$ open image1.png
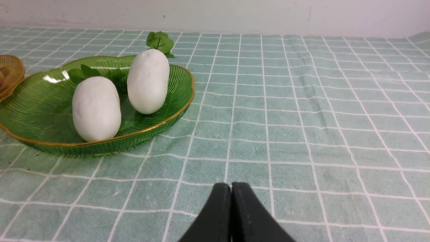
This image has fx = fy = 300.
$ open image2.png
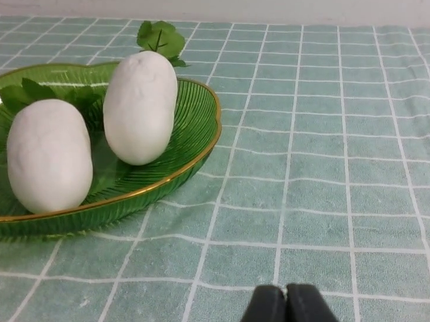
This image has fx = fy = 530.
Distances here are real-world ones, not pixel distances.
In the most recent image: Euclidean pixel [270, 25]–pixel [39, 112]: 0.416 metres
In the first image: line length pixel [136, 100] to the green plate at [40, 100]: 0.147 metres
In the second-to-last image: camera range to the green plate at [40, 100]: 0.438 metres
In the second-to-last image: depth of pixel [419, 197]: 0.308 metres
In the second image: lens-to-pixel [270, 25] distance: 0.741 metres
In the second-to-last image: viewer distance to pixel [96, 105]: 0.361 metres
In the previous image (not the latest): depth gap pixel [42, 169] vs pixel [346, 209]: 0.045 metres
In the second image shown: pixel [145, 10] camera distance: 0.782 metres
